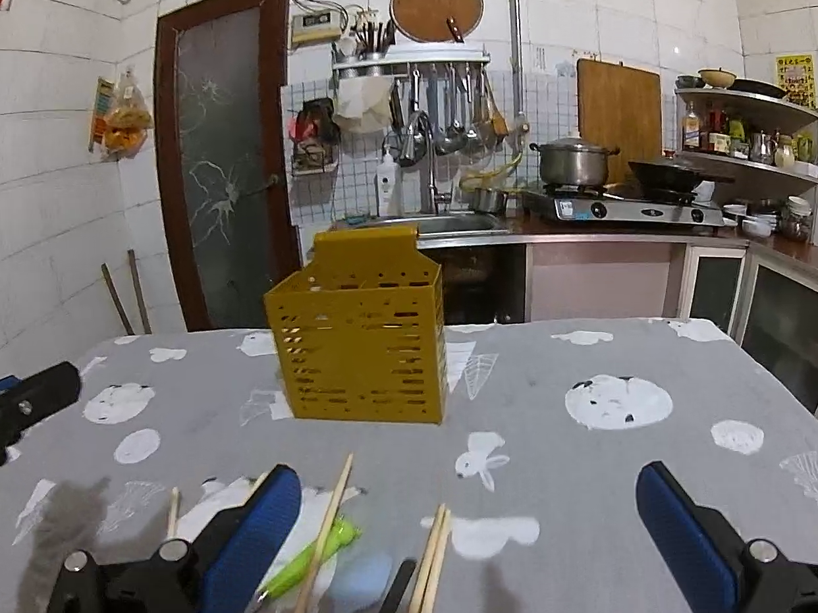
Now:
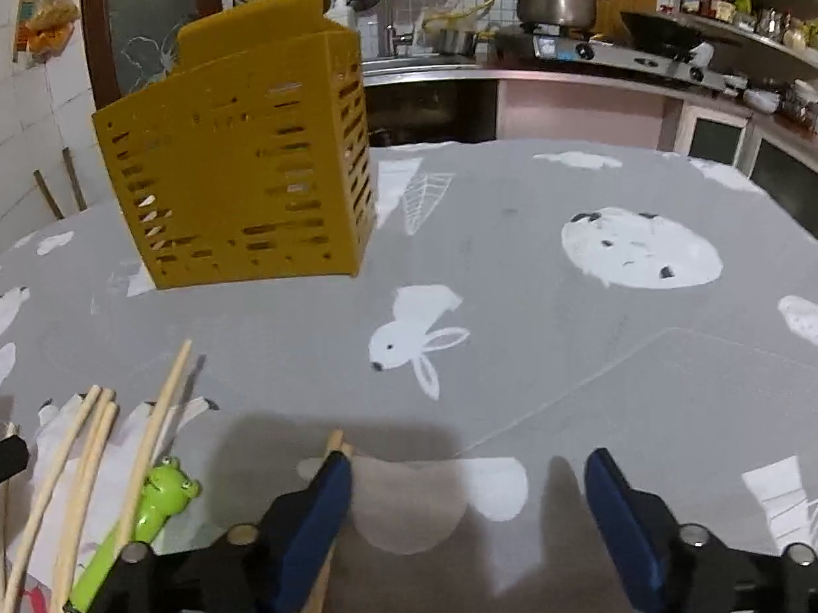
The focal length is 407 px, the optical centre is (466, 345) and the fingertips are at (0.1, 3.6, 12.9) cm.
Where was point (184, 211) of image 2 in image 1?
[330, 374]
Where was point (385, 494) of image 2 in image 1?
[467, 533]
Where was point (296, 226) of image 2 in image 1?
[406, 393]
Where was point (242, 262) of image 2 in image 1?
[368, 410]
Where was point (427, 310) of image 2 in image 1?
[486, 446]
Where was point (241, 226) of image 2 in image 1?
[370, 388]
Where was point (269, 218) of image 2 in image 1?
[390, 386]
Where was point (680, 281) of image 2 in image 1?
[639, 422]
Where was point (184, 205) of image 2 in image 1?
[331, 370]
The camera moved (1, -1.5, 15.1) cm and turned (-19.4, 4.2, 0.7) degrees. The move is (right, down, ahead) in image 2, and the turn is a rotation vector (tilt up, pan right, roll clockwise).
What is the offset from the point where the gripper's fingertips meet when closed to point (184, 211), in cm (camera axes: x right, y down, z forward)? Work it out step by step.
In image 1: (330, 374)
Lens distortion: too large to triangulate
Depth by eye ≈ 17.7 cm
Right of the camera ≈ -15.7 cm
Down from the camera ≈ -7.5 cm
From the fingertips = (right, down, depth) - fingertips = (-15.7, -7.5, 17.7) - (0.1, 3.6, 12.9) = (-15.8, -11.1, 4.8) cm
Would the fingertips close on that exact spot? no
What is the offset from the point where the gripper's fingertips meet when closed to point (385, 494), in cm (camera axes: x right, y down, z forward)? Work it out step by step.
In image 1: (467, 533)
Lens distortion: too large to triangulate
Depth by eye ≈ 12.8 cm
Right of the camera ≈ -2.7 cm
Down from the camera ≈ 5.0 cm
From the fingertips = (right, down, depth) - fingertips = (-2.7, 5.0, 12.8) - (0.1, 3.6, 12.9) = (-2.8, 1.4, -0.1) cm
Would the fingertips close on that exact spot? maybe
